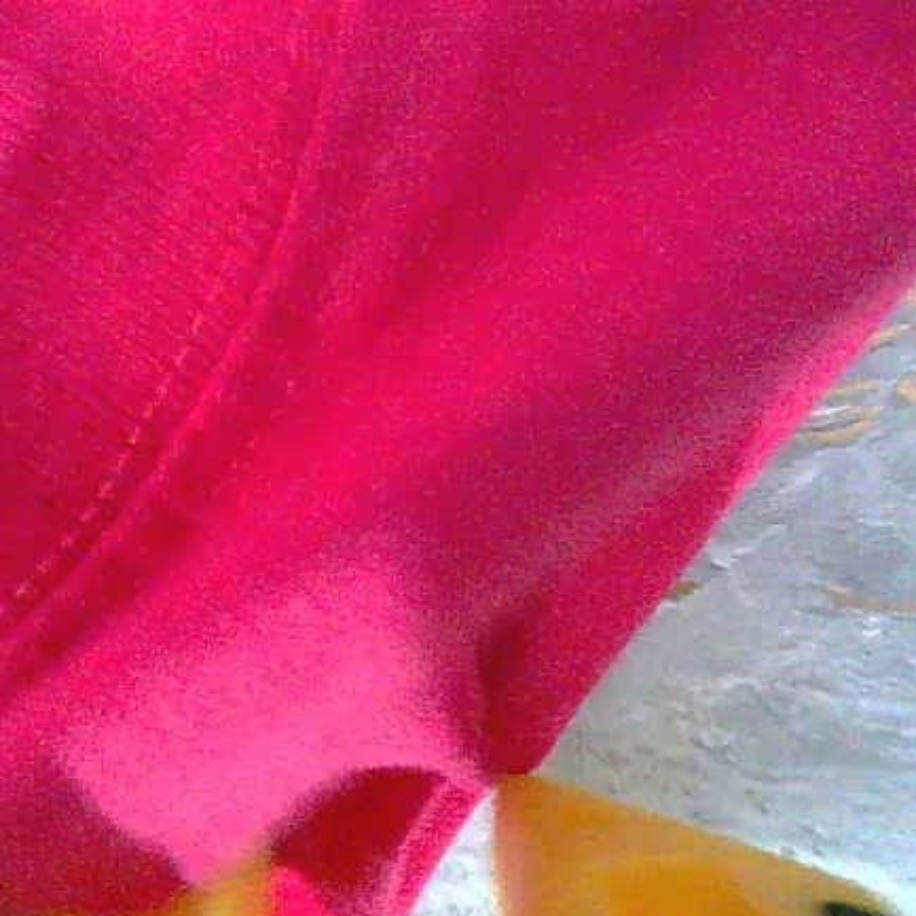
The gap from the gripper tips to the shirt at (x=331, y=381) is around 0.05 m.
